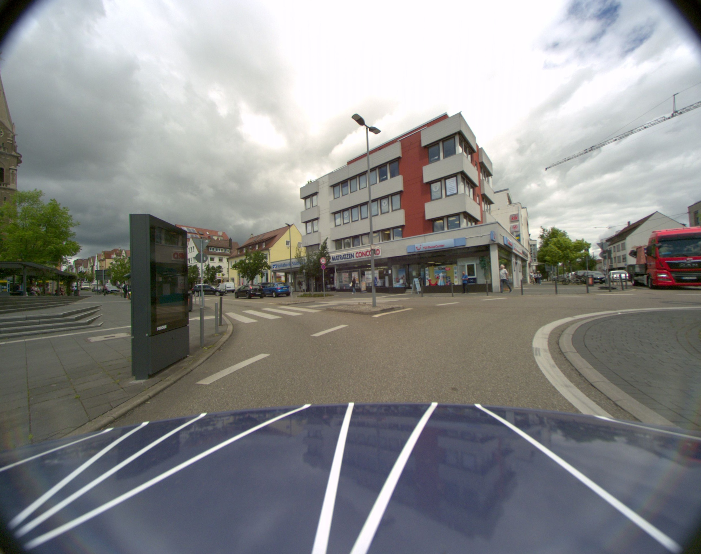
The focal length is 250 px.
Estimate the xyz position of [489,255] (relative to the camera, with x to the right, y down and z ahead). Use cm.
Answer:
(995, -176, 1785)

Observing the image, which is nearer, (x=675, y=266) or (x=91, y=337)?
(x=91, y=337)

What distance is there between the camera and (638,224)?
57821 millimetres

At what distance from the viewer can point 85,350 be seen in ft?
20.5

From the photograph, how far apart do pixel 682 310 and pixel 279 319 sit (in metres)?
14.8

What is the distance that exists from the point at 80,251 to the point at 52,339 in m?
62.3

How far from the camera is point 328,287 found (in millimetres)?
31364

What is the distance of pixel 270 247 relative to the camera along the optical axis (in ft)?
148

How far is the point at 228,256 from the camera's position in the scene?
204 feet

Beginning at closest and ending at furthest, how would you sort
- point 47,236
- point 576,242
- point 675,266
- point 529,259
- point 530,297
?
point 530,297 → point 675,266 → point 576,242 → point 529,259 → point 47,236

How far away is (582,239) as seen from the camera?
81.6 ft

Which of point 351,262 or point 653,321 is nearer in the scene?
point 653,321

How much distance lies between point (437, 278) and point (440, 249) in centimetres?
247

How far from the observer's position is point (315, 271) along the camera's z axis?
77.5 feet

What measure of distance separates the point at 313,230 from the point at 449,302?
25.7m

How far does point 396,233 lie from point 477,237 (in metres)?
12.2

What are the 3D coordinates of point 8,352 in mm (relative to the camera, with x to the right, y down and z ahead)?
(-8776, 1858, 6295)

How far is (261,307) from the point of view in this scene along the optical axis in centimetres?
1562

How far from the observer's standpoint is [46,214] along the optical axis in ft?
134

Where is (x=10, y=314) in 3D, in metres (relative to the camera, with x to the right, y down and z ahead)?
(-13.46, 1.36, 9.69)

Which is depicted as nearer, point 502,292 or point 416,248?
point 502,292

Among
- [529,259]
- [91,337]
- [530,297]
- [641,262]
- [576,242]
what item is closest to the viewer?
[91,337]

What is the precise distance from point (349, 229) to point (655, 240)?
2453 cm
